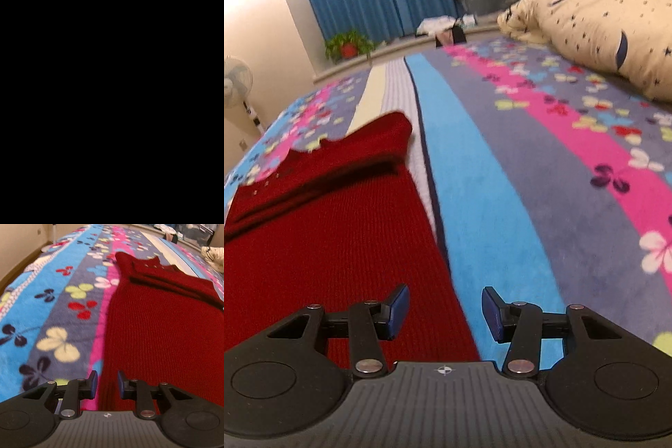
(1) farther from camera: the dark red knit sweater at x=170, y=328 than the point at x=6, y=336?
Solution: Yes.
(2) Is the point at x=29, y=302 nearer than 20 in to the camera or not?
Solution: Yes.
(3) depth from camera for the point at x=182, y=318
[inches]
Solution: It's roughly 12.3 in from the lens.
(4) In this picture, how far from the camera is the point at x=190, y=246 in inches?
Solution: About 62.1 in from the camera.
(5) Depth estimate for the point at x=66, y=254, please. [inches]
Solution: Maybe 17.5 in.
